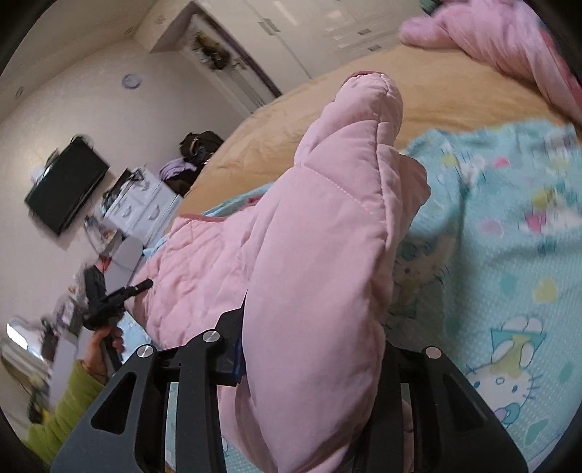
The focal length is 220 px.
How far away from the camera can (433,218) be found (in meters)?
0.229

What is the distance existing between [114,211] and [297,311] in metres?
1.779

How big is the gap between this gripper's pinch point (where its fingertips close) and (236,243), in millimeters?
138

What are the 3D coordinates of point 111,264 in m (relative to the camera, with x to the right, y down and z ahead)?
(-1.218, 0.174, 1.160)

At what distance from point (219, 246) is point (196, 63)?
3529 millimetres

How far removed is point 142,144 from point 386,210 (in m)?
2.474

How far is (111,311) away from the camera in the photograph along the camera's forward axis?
12.17 inches

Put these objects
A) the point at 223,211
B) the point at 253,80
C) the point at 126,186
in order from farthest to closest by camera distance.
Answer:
the point at 253,80
the point at 126,186
the point at 223,211

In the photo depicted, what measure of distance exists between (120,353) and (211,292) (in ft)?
0.971

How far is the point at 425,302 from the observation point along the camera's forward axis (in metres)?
0.184

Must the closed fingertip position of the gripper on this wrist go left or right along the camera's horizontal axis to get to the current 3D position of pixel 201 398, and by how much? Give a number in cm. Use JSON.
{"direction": "left", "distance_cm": 2.5}

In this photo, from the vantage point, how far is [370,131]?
0.313 ft

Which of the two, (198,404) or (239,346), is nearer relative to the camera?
(198,404)

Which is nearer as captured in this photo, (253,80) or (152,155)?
(152,155)

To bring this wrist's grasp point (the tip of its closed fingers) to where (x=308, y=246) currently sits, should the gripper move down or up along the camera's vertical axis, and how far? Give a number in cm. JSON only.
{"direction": "up", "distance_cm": 3.4}

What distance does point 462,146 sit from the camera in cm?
25.1

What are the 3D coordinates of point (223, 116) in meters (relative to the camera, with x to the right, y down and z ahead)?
(-0.930, -1.731, 2.733)

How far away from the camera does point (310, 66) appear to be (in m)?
1.825

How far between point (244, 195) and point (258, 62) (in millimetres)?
2280

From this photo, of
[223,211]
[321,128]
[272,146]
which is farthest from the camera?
[272,146]

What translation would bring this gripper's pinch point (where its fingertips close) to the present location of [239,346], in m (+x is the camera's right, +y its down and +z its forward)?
(-0.020, 0.004, -0.053)

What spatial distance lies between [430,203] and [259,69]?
2633 mm

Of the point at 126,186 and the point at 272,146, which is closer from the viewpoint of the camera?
the point at 272,146

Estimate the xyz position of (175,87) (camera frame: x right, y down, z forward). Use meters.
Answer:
(-1.467, -1.945, 2.096)

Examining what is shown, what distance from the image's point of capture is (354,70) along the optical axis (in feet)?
2.925

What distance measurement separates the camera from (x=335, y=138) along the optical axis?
0.100m

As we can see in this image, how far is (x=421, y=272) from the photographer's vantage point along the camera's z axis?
0.667 feet
